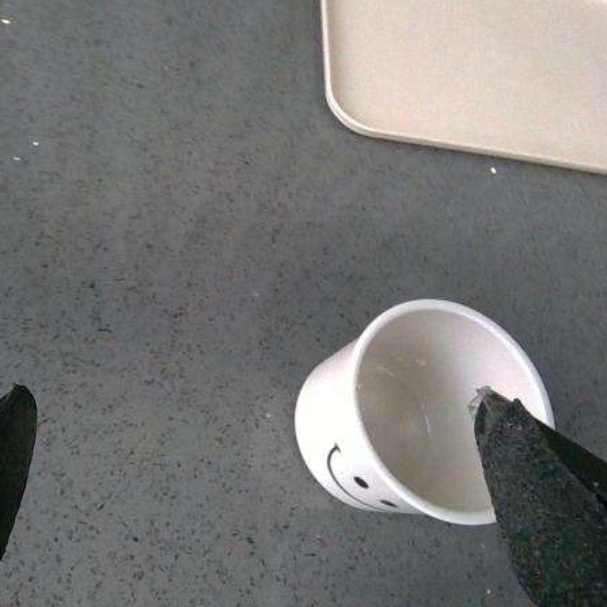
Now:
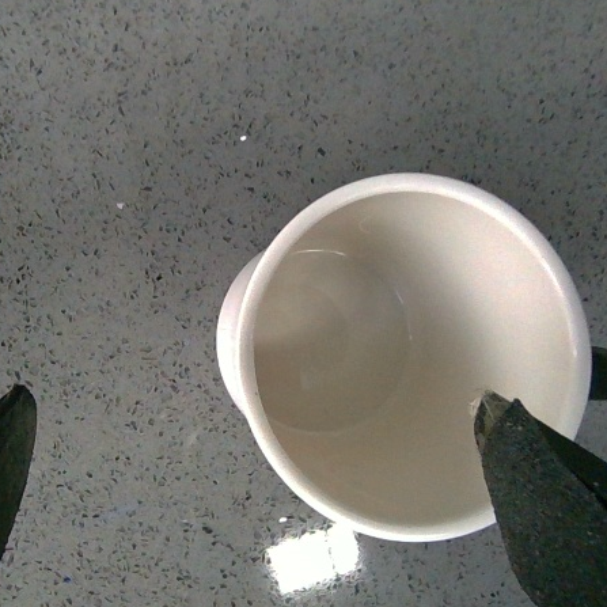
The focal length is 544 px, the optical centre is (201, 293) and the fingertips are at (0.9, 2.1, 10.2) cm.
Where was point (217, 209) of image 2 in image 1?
[317, 319]
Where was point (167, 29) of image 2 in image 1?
[314, 205]
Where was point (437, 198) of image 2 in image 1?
[457, 317]
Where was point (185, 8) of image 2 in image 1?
[327, 198]
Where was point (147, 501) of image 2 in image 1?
[213, 501]
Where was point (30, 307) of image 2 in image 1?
[178, 335]
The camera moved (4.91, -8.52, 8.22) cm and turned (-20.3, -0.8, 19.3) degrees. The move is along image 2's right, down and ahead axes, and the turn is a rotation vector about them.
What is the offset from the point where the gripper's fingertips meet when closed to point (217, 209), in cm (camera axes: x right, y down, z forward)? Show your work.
In image 1: (317, 319)
Lens distortion: small
Without the rotation = (317, 319) rotated by (20.3, 0.8, -19.3) degrees = (301, 79)
Parallax in y = 79 - 209 = -130 px
Pixels from centre = 79 - 293 = -214 px
Depth = (focal length * move down - pixels from centre * move ahead) / parallax = (544 * (-8.52) - (-214) * 8.22) / (-130) = (-4634.88 - (-1759.08)) / (-130) = -2875.8 / (-130) = 22.1 cm
Right of the camera = (x - centre x) * depth / focal length = (217 - 201) * 22.1 / 544 = 0.7 cm
Down from the camera = (y - centre y) * depth / focal length = (209 - 293) * 22.1 / 544 = -3.4 cm
From the fingertips = (right, down, depth) - fingertips = (0.7, -3.4, 22.1) - (0.9, 2.1, 10.2) = (-0.2, -5.5, 11.9) cm
Would the fingertips close on that exact spot? no
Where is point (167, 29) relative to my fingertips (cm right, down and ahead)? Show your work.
In image 1: (314, 205)
Lens distortion: small
Without the rotation = (314, 205) rotated by (20.3, 0.8, -19.3) degrees = (263, -53)
Parallax in x = 263 - 167 = 96 px
Pixels from centre = 263 - 201 = 62 px
Depth = (focal length * move right - pixels from centre * move ahead) / parallax = (544 * 4.91 - 62 * 8.22) / 96 = (2671.04 - 509.64) / 96 = 2161.4 / 96 = 22.5 cm
Right of the camera = (x - centre x) * depth / focal length = (167 - 201) * 22.5 / 544 = -1.4 cm
Down from the camera = (y - centre y) * depth / focal length = (29 - 293) * 22.5 / 544 = -10.9 cm
From the fingertips = (right, down, depth) - fingertips = (-1.4, -10.9, 22.5) - (0.9, 2.1, 10.2) = (-2.3, -13.0, 12.3) cm
Would the fingertips close on that exact spot? no
